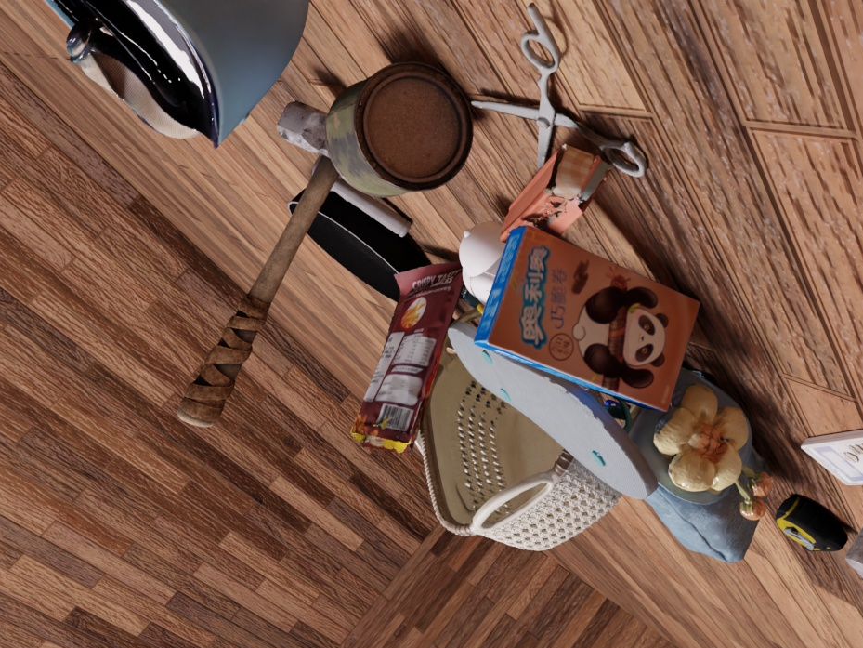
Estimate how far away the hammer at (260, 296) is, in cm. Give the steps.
Edge pixels: (318, 110), (205, 428)
Real size across the line of sight ≈ 31.5 cm
Apparent size = sqrt((318 - 205)^2 + (428 - 110)^2) = 337 px
Focal length ≈ 850 px
Depth = focal length * real size / apparent size = 850 * 31.5 / 337 = 79.5 cm
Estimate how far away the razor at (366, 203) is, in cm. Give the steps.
Edge pixels: (335, 181), (408, 230)
Real size across the line of sight ≈ 9.7 cm
Apparent size = sqrt((408 - 335)^2 + (230 - 181)^2) = 88 px
Depth = focal length * real size / apparent size = 850 * 9.7 / 88 = 93.7 cm
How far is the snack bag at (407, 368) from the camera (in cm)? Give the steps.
Edge pixels: (433, 264), (380, 447)
Real size across the line of sight ≈ 20.0 cm
Apparent size = sqrt((433 - 380)^2 + (447 - 264)^2) = 191 px
Depth = focal length * real size / apparent size = 850 * 20.0 / 191 = 89.0 cm
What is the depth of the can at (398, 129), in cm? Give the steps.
Edge pixels: (325, 129), (472, 129)
Real size across the line of sight ≈ 10.8 cm
Apparent size = 472 - 325 = 147 px
Depth = focal length * real size / apparent size = 850 * 10.8 / 147 = 62.4 cm
